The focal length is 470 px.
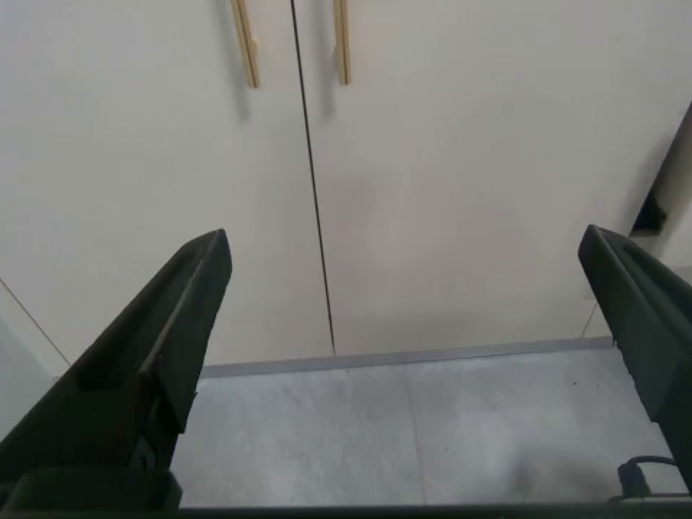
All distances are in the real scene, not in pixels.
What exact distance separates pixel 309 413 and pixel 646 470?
0.541 m

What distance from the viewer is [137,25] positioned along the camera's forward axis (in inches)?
15.74

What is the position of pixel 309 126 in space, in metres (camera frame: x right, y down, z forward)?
(-0.036, -0.132, 0.472)

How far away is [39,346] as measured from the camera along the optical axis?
677mm

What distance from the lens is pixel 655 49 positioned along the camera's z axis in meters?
0.438

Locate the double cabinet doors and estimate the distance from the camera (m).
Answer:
(317, 173), 0.509 m

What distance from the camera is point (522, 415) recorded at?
0.764m

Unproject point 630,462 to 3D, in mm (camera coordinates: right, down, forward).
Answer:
(442, 315, 698)

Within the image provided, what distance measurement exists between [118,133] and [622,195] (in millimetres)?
566

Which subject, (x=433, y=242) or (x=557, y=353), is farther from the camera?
(x=557, y=353)

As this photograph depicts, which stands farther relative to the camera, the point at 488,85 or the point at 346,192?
the point at 346,192

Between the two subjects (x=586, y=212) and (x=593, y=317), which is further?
(x=593, y=317)

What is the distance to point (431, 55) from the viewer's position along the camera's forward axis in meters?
0.429

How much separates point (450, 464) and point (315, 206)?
45.4cm

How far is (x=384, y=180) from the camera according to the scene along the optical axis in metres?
0.522

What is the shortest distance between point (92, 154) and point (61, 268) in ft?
0.582

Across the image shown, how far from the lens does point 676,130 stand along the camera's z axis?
502 mm

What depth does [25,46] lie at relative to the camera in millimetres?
408
